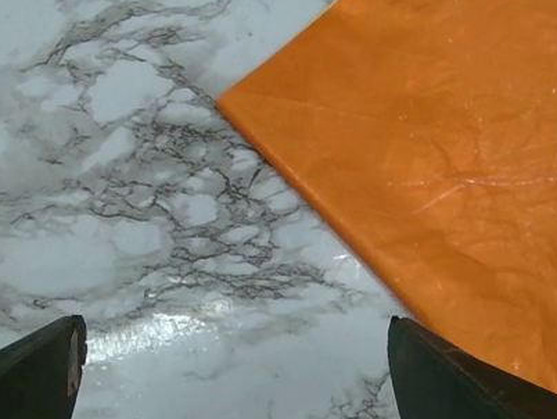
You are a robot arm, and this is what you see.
<question>How far forward, along the gripper's axis, is the paper @ (482,115) from the tips of the jaws?</question>
<answer>23.8cm</answer>
<question>The paper @ (482,115) - right of the hand or not? Yes or no?</question>
<answer>yes</answer>
